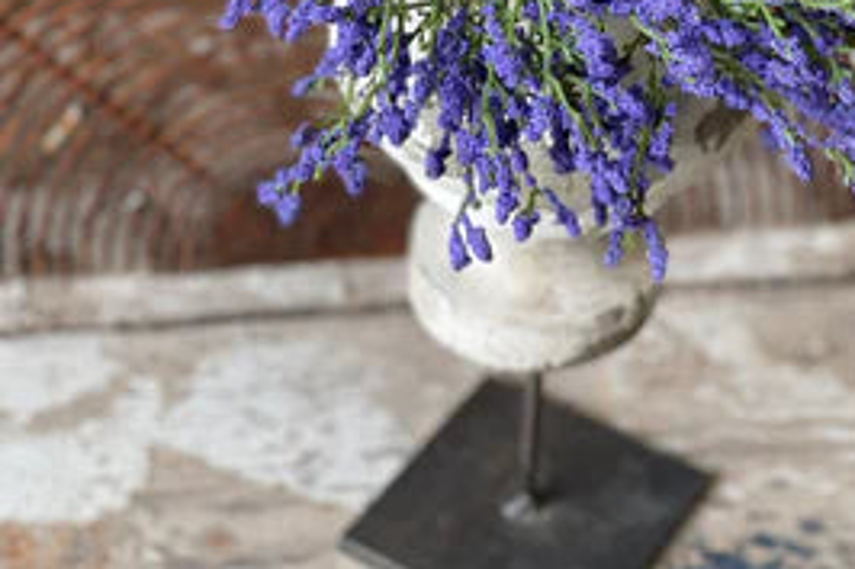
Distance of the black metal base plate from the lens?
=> about 40 in
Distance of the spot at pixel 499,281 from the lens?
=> about 36 in
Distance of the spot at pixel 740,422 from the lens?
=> about 42 in
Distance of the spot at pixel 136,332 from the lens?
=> about 43 in
